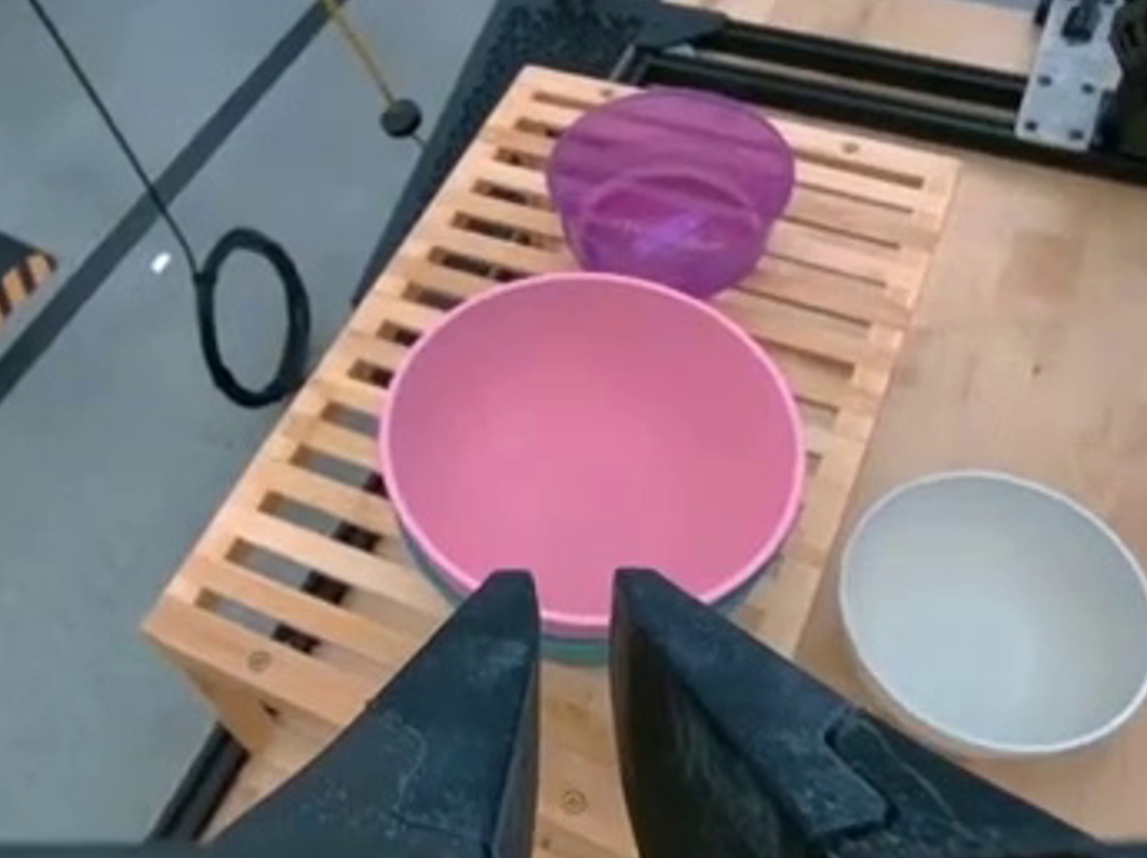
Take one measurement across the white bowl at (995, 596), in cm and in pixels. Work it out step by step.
True span ≈ 14.1 cm
Edges: (1000, 477), (1000, 753)
Apparent span = 753 - 477 = 276 px
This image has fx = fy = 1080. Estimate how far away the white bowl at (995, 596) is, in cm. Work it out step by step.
Distance = focal length * true span / apparent span = 1080 * 14.1 / 276 = 55.2 cm
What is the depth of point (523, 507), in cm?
41.1
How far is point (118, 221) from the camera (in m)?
2.121
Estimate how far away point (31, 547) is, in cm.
171.4
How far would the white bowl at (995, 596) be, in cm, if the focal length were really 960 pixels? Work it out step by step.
Distance = focal length * true span / apparent span = 960 * 14.1 / 276 = 49.0 cm
